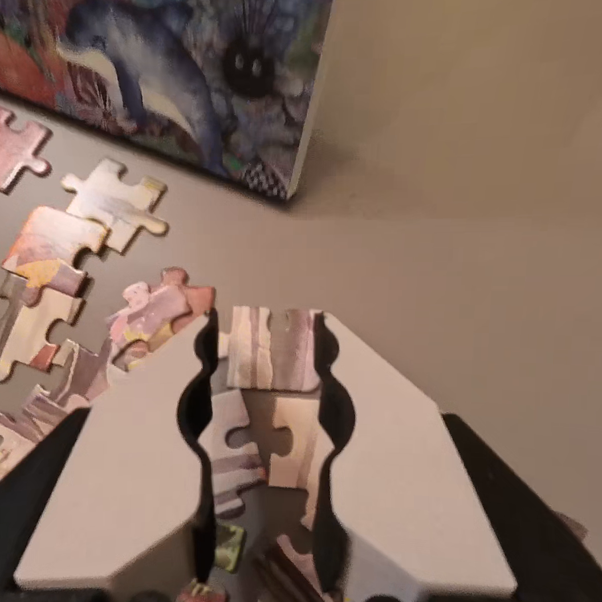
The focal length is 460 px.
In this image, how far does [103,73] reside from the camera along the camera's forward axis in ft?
0.57

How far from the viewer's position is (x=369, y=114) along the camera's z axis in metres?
0.20

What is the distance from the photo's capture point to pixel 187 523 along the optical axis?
6.5cm

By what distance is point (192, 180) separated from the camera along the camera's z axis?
0.19 m

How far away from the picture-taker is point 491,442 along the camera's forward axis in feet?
0.52

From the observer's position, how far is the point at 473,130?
0.663 feet

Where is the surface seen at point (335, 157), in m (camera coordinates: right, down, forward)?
(0.012, -0.056, 0.197)

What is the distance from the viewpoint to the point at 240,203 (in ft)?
0.62

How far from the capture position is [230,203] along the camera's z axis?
0.620 feet

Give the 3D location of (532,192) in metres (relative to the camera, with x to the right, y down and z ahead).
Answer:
(0.088, -0.040, 0.193)

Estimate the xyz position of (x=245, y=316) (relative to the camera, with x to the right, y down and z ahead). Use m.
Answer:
(-0.022, 0.007, 0.171)

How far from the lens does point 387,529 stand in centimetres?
6.7
